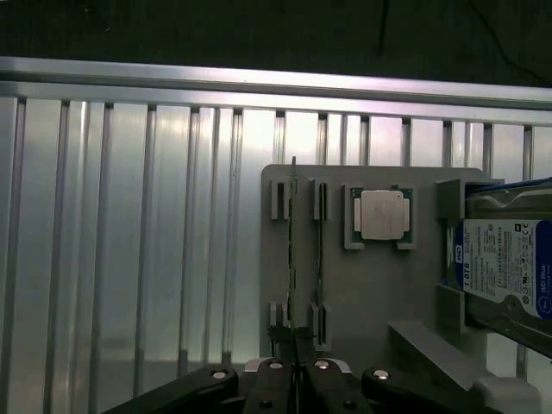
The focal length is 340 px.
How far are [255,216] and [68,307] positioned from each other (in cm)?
18.9

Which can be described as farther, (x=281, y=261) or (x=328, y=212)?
(x=281, y=261)

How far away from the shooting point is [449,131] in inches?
12.84

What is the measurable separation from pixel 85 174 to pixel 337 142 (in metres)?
0.235

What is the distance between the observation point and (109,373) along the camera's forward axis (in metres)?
0.305

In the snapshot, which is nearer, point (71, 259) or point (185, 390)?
point (185, 390)

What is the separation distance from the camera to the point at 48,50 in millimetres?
1136

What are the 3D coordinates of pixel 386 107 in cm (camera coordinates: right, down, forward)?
(10.6, -9.9, 32.2)

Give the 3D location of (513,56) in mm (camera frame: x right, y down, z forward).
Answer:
(860, -558, 1211)

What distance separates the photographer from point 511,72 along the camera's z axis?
47.52 inches

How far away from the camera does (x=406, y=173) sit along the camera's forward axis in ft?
1.031

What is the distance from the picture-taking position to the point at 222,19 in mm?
1160

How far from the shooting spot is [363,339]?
1.004ft

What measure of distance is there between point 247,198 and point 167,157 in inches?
3.27

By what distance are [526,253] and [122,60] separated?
126.7cm

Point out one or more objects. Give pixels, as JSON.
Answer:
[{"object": "ram", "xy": [293, 251]}]

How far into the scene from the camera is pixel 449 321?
0.288 m

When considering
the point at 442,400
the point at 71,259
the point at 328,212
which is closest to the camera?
the point at 442,400
